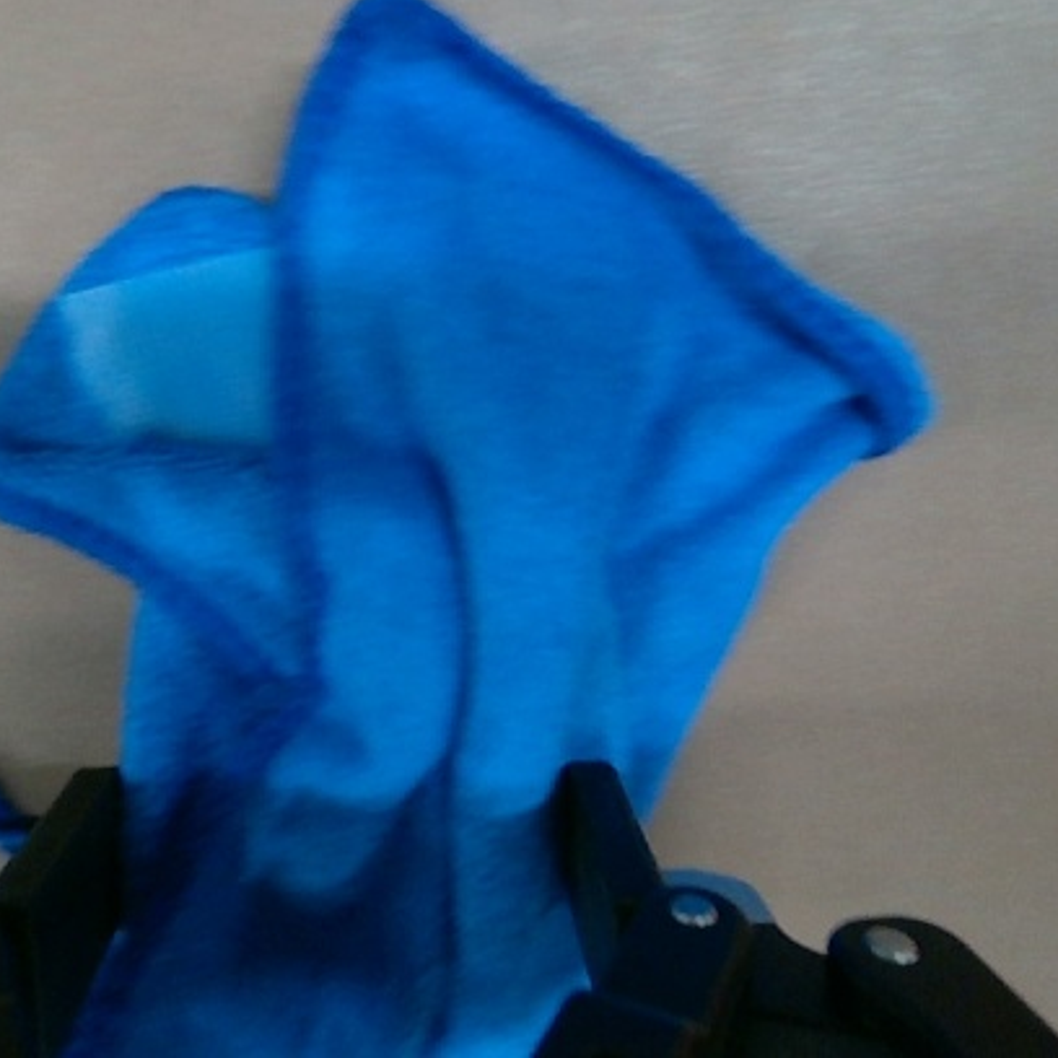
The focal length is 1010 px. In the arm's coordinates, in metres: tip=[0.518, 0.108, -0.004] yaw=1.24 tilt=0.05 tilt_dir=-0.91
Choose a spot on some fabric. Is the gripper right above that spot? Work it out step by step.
Fabric: pixel (431, 462)
Where the gripper would land: (344, 804)
Gap right in the picture ≈ 0.015 m
Gap up in the picture ≈ 0.061 m
Picture right, in the arm's axes = (cos(yaw), sin(yaw)) = (cos(1.24), sin(1.24)) = (0.325, 0.946)
Picture up, in the arm's axes = (-sin(yaw), cos(yaw)) = (-0.946, 0.325)
Move = gap right × picture right + gap up × picture up = 0.015 × (0.325, 0.946) + 0.061 × (-0.946, 0.325) = (-0.053, 0.034) m
New position = tip + move = (0.518, 0.108) + (-0.053, 0.034) = (0.465, 0.142) m
Length of the move = √((-0.053)² + 0.034²) = 0.063 m
Lined up (within 0.02 m)? 0.063 ≥ 0.02, so no
